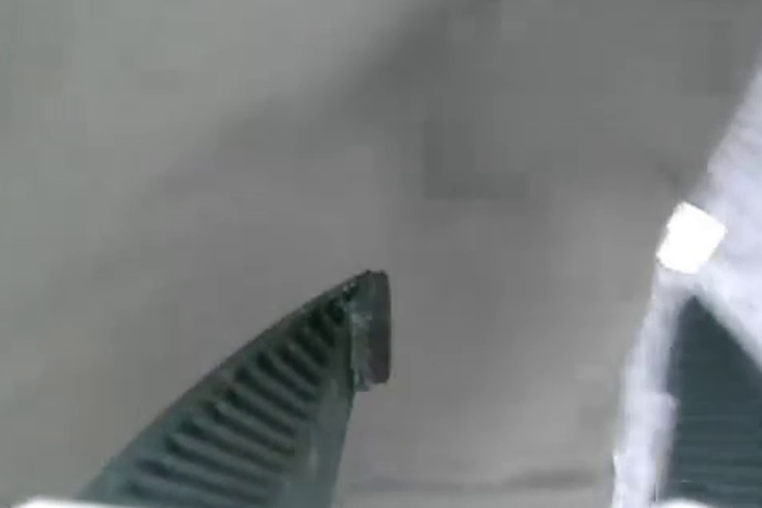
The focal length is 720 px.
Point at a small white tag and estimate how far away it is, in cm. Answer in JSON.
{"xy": [691, 237], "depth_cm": 17.7}
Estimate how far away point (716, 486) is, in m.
0.082
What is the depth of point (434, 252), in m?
0.173
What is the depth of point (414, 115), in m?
0.161
